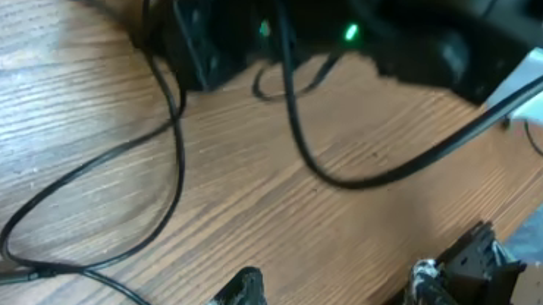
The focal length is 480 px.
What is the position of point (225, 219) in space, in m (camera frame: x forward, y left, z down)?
(0.455, 0.040, 0.061)

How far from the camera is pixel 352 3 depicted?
23.6cm

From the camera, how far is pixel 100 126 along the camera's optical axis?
39.9cm

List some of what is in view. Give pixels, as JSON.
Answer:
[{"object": "cables", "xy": [93, 170]}]

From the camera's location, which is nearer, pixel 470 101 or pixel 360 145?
pixel 470 101

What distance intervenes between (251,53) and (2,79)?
184 mm

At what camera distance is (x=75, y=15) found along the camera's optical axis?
15.35 inches

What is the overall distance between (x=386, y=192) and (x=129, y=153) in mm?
303

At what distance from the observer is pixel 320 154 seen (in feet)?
1.69

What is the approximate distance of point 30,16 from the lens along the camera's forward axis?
374 millimetres

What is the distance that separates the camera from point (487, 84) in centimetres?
22.1

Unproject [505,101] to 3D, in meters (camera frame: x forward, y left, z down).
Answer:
(0.216, -0.113, -0.024)

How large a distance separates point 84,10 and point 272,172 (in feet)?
0.71

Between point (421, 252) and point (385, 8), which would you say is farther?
point (421, 252)

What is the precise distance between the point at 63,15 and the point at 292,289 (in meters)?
0.32

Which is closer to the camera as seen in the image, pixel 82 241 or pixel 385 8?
pixel 385 8

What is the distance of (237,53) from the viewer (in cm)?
31.7

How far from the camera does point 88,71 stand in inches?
15.53
